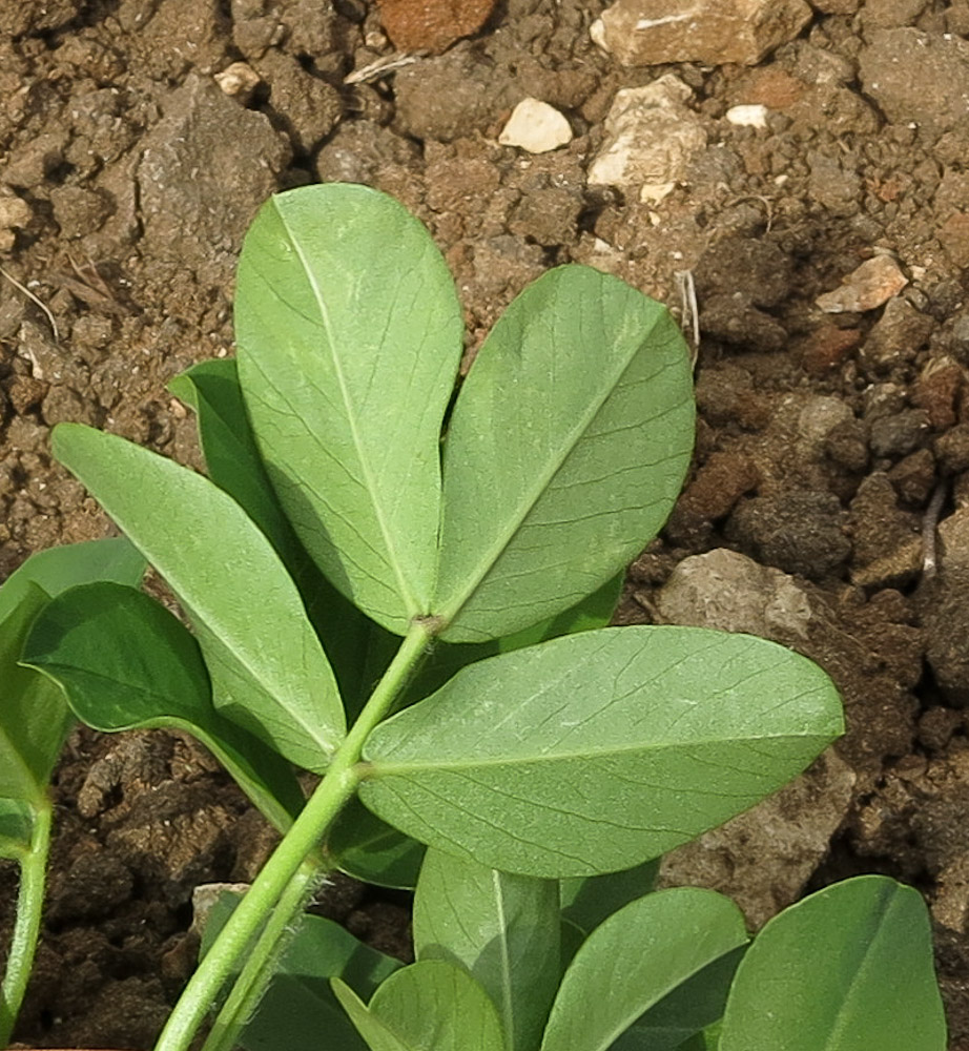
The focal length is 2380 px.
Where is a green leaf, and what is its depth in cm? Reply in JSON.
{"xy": [599, 748], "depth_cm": 23.8}
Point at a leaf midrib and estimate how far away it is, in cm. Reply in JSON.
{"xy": [565, 757], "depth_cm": 23.9}
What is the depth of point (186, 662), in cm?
26.3
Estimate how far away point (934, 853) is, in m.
0.348
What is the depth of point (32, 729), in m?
0.267
